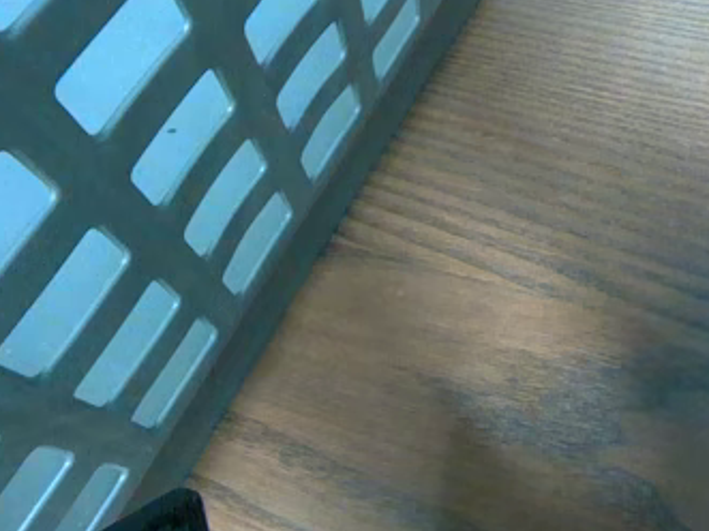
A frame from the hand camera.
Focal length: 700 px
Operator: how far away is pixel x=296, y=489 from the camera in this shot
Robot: About 19.6 cm.
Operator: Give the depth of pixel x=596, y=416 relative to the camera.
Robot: Its depth is about 18.2 cm.
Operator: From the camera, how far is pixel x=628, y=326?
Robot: The camera is 19.0 cm from pixel x=628, y=326.
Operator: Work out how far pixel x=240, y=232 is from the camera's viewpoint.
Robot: That's 18.6 cm.
